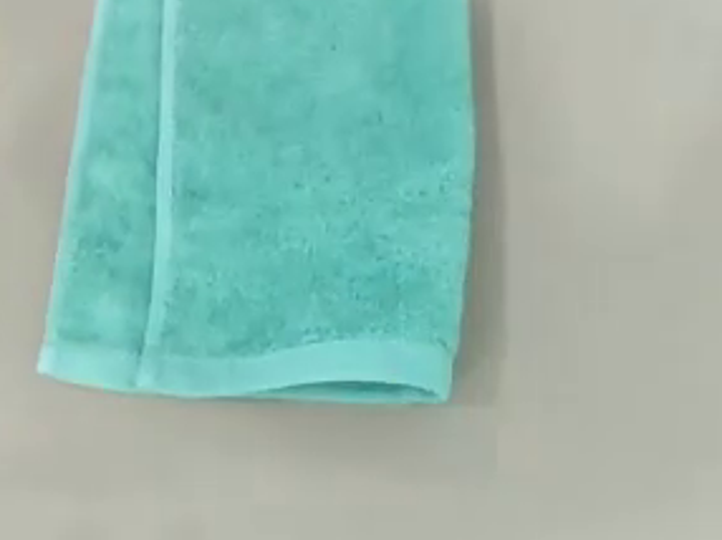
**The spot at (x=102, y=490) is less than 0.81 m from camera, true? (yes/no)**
yes

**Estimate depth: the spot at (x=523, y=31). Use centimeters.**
42.8 cm.

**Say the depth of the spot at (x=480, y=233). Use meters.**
Roughly 0.401 m.

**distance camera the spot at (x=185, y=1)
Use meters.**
The depth is 0.449 m.

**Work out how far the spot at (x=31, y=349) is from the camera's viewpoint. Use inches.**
Maybe 16.0 in.

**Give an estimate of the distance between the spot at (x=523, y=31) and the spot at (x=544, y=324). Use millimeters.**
Roughly 144 mm in a straight line.

